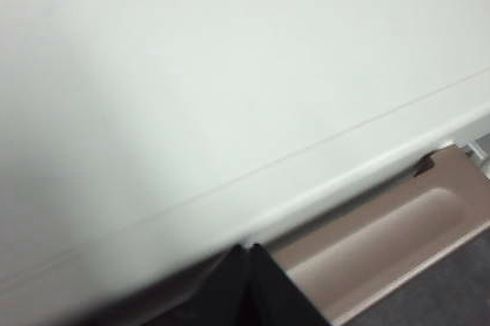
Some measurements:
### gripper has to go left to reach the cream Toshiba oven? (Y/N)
Y

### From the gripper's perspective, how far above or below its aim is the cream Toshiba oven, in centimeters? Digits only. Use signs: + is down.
-3.8

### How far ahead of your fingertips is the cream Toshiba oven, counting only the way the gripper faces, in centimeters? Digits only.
3.9

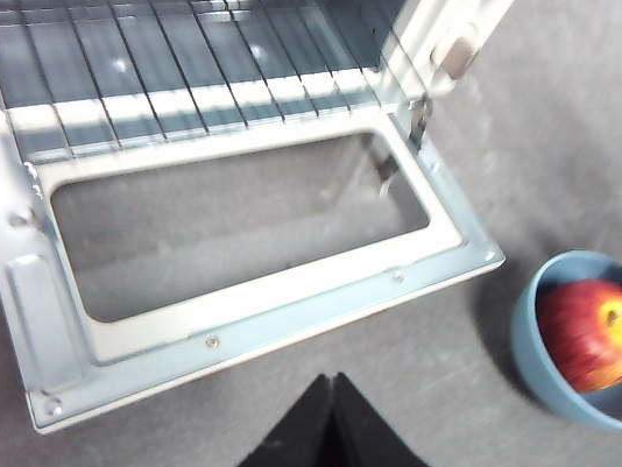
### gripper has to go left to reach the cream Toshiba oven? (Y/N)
Y

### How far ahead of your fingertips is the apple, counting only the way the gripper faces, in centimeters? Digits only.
19.8

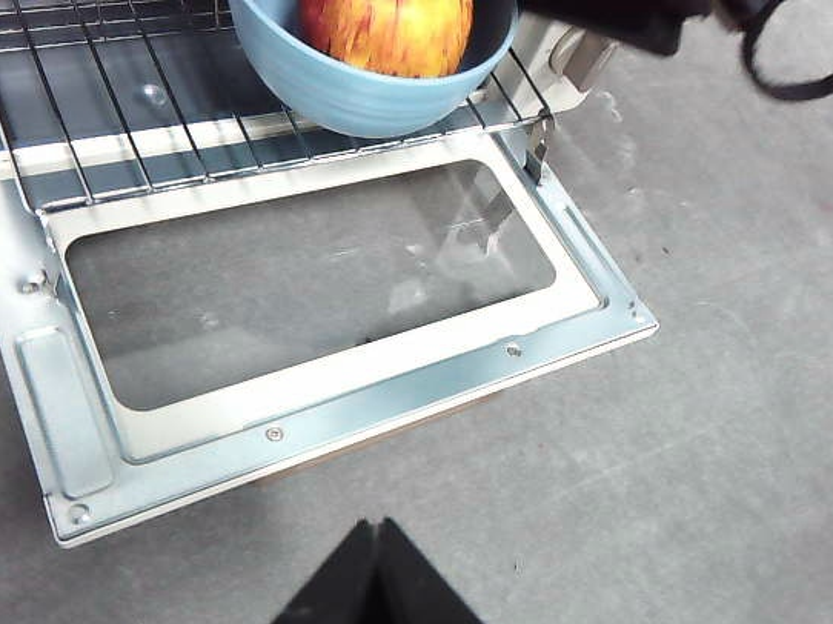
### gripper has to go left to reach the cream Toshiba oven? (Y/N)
Y

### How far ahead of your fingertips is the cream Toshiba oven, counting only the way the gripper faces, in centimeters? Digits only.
24.6

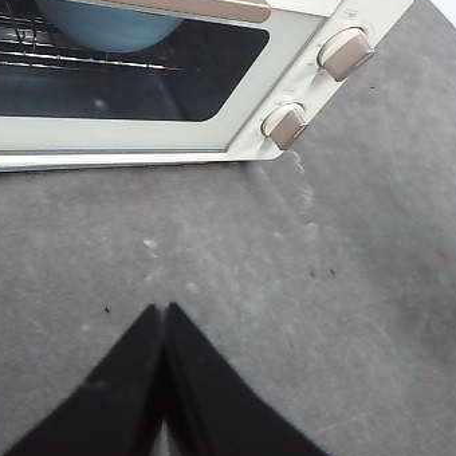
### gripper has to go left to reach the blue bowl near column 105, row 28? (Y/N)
Y

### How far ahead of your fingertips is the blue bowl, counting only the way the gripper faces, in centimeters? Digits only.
24.6

